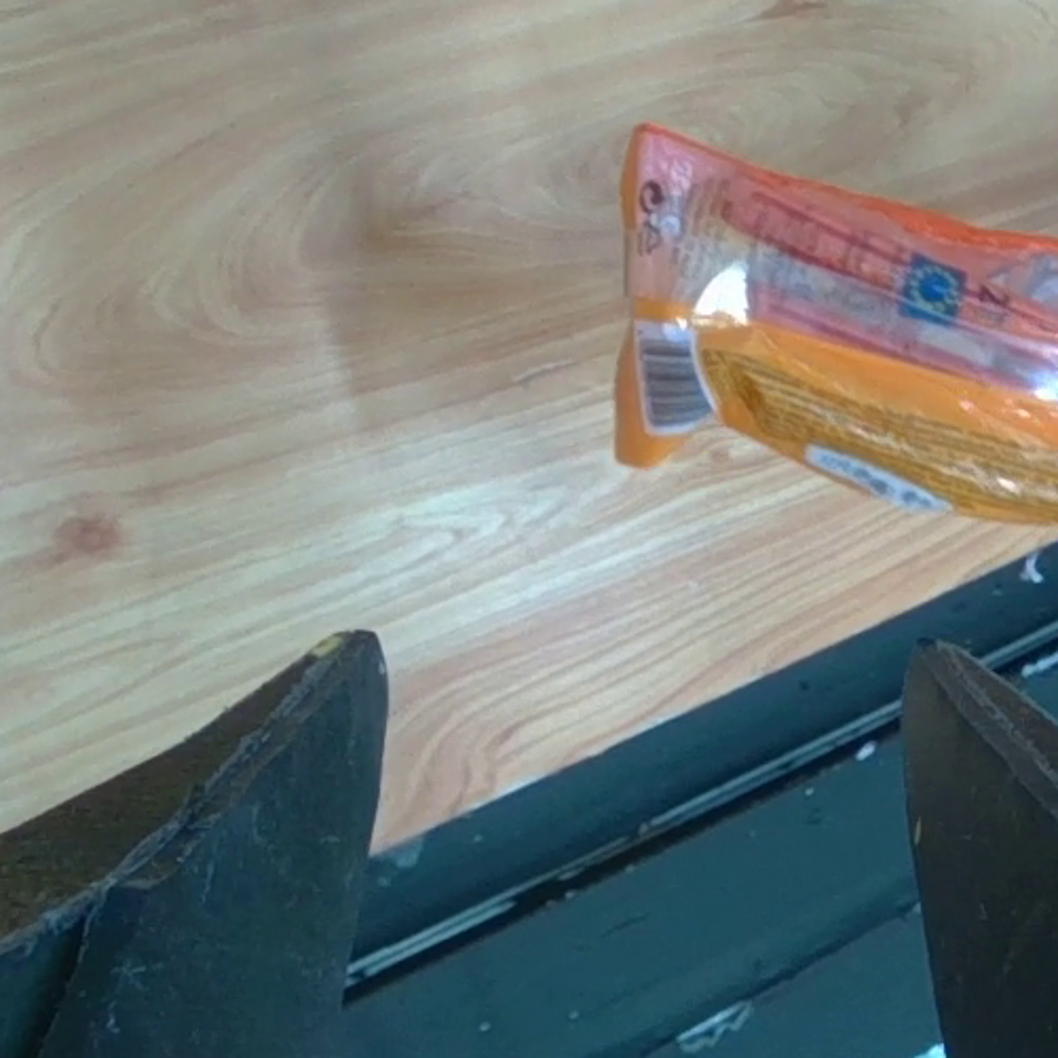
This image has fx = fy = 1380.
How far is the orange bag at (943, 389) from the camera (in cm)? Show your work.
Actual size ~ 5.9 cm
Opposite edges: (918, 507), (979, 229)
Size in the image = sqrt((979 - 918)**2 + (507 - 229)**2) = 285 px
Depth = focal length * actual size / size in the image = 1380 * 5.9 / 285 = 28.6 cm
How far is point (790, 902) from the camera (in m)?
0.458
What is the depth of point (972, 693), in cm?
12.3
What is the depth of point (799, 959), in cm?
46.0
